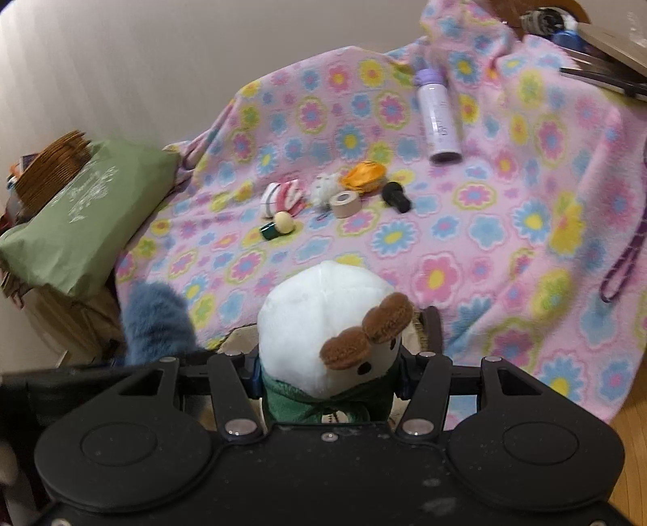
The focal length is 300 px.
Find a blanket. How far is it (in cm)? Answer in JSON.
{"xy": [510, 238], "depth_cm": 31.1}
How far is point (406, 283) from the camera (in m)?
0.333
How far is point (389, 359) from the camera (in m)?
0.092
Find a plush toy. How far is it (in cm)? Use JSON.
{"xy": [331, 325], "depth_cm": 8.6}
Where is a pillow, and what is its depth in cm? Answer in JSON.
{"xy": [79, 236], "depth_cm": 45.8}
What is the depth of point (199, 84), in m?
0.600
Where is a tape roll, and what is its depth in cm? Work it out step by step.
Location: (344, 203)
Edges: (331, 209), (359, 199)
Apparent size = √((359 − 331)² + (209 − 199)²) = 30 px
Physical size ≈ 4.8 cm
Distance = focal length × physical size / apparent size = 300 × 4.8 / 30 = 48.0 cm
